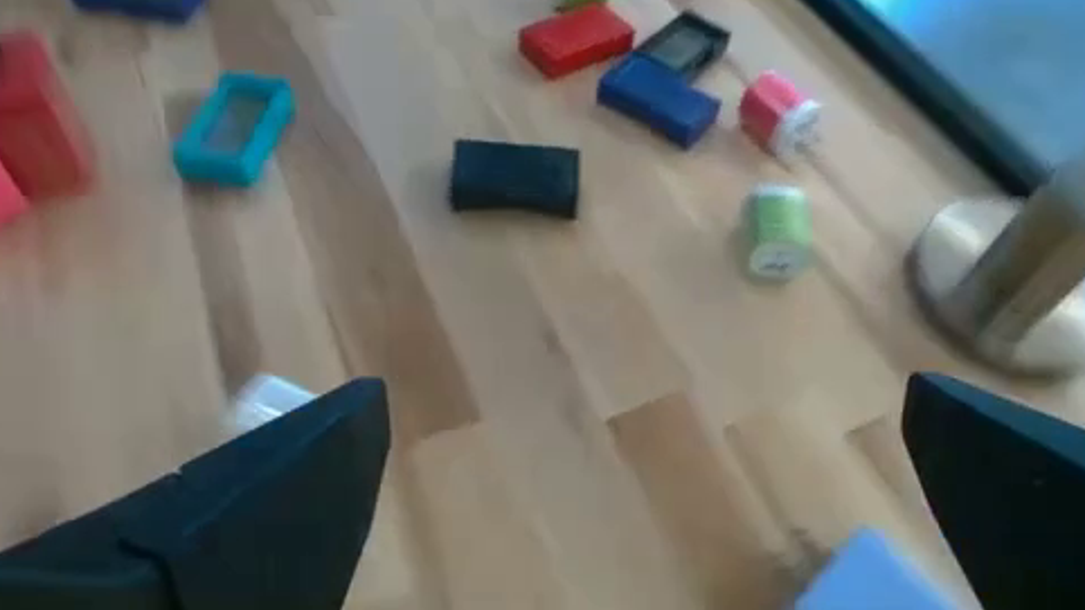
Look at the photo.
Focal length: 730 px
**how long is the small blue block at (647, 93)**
approximately 6.5 cm

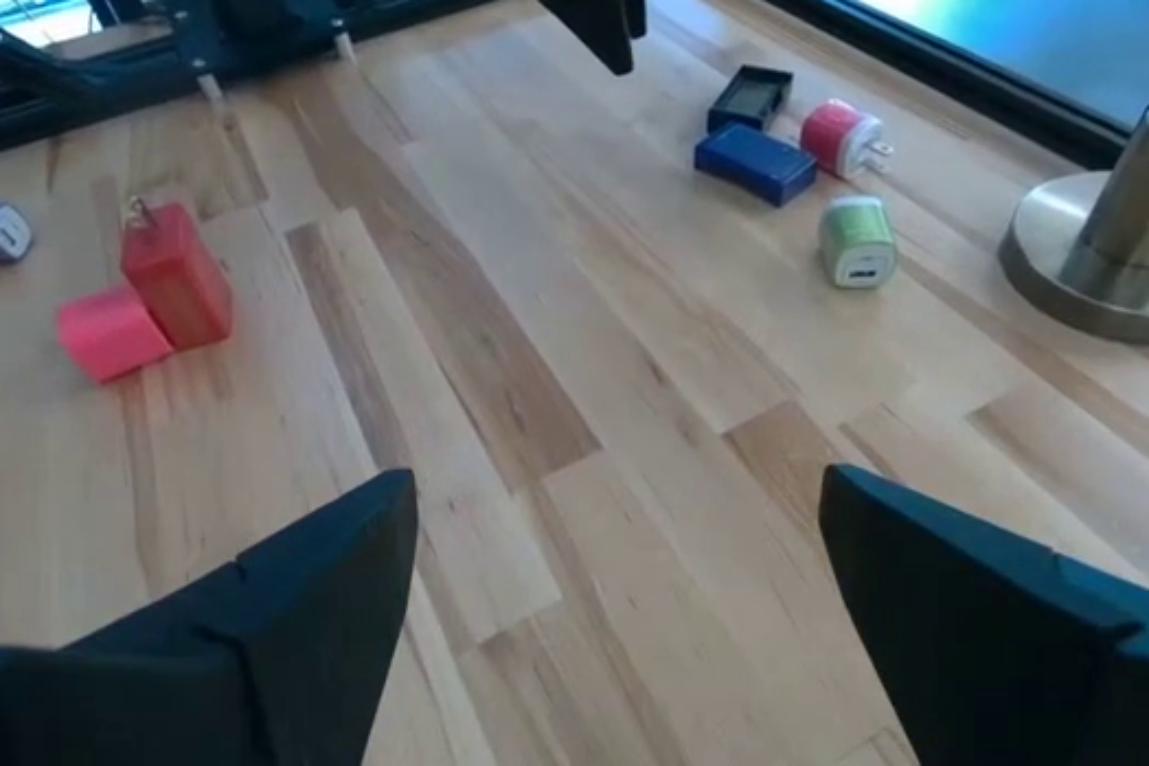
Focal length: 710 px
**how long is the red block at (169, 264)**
approximately 6.8 cm

